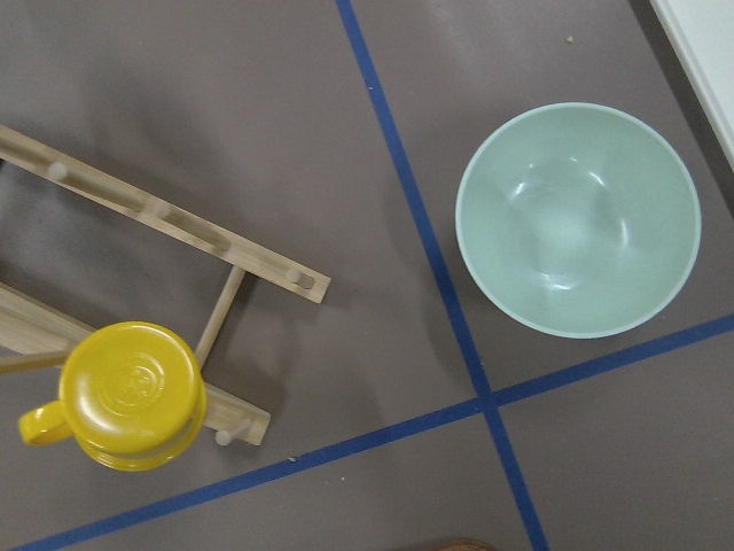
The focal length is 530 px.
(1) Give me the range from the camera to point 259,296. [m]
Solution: About 0.372 m
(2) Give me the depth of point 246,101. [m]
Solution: About 0.385 m
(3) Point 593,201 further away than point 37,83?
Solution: No
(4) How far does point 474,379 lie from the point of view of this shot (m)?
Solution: About 0.355 m
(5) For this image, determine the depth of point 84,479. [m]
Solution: About 0.373 m
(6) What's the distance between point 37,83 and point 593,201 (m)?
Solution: About 0.411 m
